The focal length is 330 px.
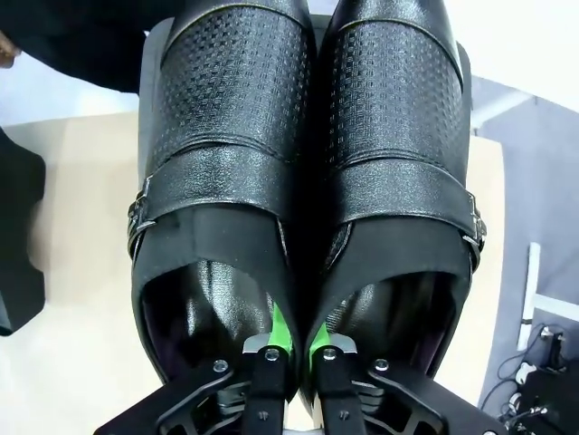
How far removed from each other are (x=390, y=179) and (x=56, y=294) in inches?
13.64

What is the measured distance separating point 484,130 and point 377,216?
4.405 ft

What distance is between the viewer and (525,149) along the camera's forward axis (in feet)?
3.76

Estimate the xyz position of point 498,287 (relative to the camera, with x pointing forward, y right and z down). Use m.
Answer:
(0.292, 0.219, 0.067)

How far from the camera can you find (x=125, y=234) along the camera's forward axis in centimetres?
28.6

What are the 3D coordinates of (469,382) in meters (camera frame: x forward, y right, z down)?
(0.285, 0.191, 0.169)

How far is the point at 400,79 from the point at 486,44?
12.47 inches

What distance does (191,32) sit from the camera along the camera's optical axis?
12.0 cm

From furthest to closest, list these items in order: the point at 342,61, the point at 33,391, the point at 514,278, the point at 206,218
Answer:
the point at 514,278 → the point at 33,391 → the point at 342,61 → the point at 206,218

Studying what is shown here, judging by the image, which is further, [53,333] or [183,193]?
[53,333]

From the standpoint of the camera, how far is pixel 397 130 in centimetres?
11.2

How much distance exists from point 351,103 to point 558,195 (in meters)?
1.59

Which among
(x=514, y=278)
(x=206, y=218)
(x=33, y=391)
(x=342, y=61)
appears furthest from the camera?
(x=514, y=278)

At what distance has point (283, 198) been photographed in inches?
4.46

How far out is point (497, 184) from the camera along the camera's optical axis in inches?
11.66

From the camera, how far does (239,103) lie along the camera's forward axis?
115 mm

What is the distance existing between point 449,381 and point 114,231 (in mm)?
368

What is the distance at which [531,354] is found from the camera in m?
1.14

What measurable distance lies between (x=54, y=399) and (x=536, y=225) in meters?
1.62

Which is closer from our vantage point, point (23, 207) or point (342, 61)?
point (342, 61)

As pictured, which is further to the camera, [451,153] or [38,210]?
[38,210]

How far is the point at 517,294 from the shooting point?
1.14 metres

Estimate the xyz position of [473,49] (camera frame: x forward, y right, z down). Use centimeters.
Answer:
(30.4, 21.5, -20.5)
